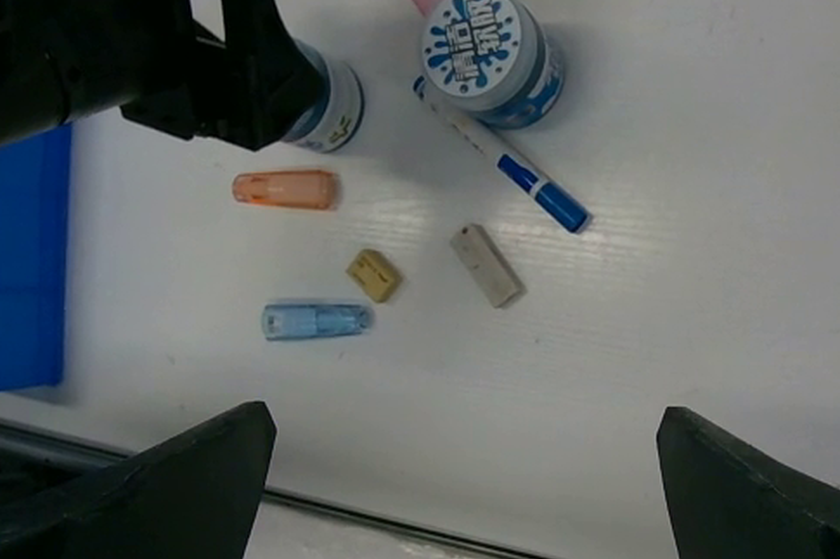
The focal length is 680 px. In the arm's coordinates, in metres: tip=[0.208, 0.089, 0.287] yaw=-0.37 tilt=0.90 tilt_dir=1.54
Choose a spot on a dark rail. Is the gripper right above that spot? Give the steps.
Dark rail: pixel (437, 528)
Going straight down, the gripper lands at: (662, 348)
Error right in the image ~ -0.149 m
Error up in the image ~ -0.128 m
Image right, in the arm's axes = (cos(yaw), sin(yaw)) = (cos(-0.37), sin(-0.37)) = (0.932, -0.362)
Image up, in the arm's axes = (-sin(yaw), cos(yaw)) = (0.362, 0.932)
Move = error right * image right + error up * image up = -0.149 * (0.932, -0.362) + (-0.128) * (0.362, 0.932) = (-0.185, -0.065) m
Goal = tip + move = (0.208, 0.089) + (-0.185, -0.065) = (0.023, 0.024) m
Length of the move = sqrt((-0.185)**2 + (-0.065)**2) = 0.196 m
Lined up (within 0.02 m)? 0.196 >= 0.02, so no
